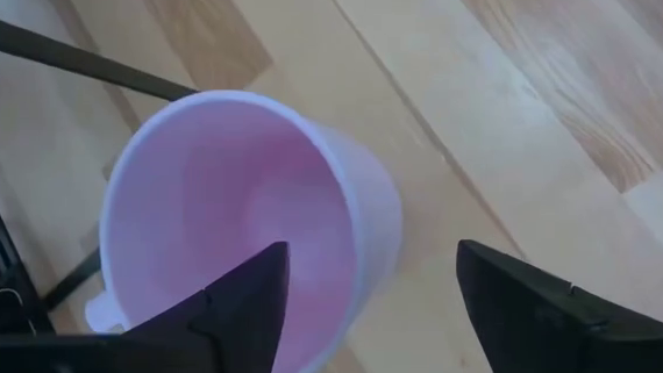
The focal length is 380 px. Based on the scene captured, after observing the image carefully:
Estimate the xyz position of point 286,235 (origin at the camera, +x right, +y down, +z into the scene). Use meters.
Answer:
(-0.019, 0.021, 0.165)

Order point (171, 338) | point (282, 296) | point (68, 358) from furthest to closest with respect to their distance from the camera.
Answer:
point (282, 296) > point (171, 338) > point (68, 358)

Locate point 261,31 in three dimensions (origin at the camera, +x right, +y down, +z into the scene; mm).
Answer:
(-38, -83, 203)

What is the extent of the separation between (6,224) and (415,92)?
299 mm

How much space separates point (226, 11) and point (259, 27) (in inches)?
0.97

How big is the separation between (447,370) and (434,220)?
69mm

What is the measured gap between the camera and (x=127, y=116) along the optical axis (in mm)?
235

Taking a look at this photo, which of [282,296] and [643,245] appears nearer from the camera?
[282,296]

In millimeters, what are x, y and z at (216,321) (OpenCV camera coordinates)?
(-19, 22, 63)

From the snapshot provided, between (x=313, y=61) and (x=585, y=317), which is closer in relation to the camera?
(x=585, y=317)

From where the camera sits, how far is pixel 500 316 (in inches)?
3.20

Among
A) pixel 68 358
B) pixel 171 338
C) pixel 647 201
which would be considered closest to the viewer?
pixel 68 358

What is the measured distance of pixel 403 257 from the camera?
0.582 ft

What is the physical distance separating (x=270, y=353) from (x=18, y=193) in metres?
0.280

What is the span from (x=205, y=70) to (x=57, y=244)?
0.526 ft

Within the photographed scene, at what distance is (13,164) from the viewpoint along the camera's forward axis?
0.888 feet

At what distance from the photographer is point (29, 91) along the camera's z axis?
0.868 ft

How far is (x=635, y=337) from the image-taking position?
0.050 meters

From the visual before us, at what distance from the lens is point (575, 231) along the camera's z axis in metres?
0.154

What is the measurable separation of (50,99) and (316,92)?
0.641 feet

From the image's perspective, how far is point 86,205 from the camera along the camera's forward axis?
0.247m

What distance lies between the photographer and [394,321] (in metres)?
0.179

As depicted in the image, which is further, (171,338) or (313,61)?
(313,61)
